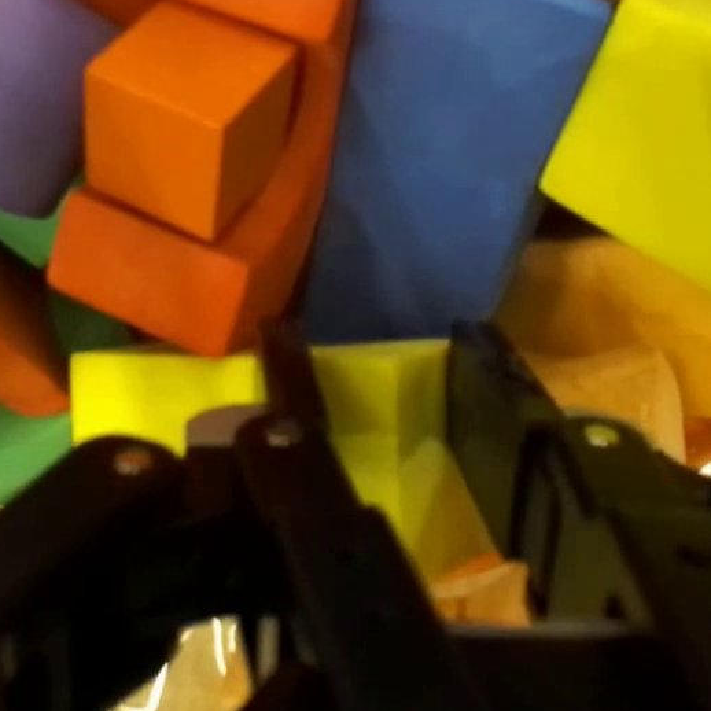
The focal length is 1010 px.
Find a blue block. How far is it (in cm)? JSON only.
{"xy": [481, 36], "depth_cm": 15.8}
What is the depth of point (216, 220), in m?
0.164
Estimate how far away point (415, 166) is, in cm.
17.4
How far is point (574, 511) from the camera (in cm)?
11.6
